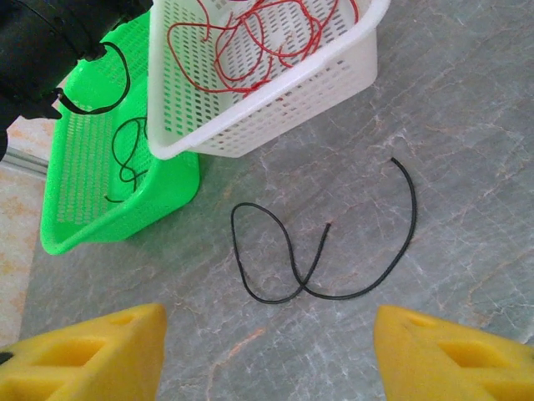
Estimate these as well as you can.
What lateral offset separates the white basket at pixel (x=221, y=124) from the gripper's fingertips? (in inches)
It's 1.7 in to the left.
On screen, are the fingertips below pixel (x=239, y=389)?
No.
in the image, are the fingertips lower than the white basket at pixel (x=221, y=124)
Yes.
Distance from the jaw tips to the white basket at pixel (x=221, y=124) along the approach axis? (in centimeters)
Estimated 21.8 cm.
